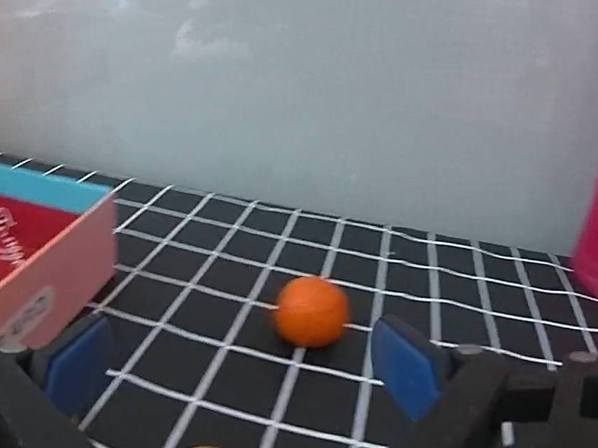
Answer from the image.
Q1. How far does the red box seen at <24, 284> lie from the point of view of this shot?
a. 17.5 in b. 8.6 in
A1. b.

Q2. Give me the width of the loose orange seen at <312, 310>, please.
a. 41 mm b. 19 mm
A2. a.

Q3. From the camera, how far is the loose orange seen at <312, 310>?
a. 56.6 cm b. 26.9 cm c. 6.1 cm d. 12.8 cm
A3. b.

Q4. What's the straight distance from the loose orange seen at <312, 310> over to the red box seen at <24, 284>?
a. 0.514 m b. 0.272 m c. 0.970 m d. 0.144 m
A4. d.

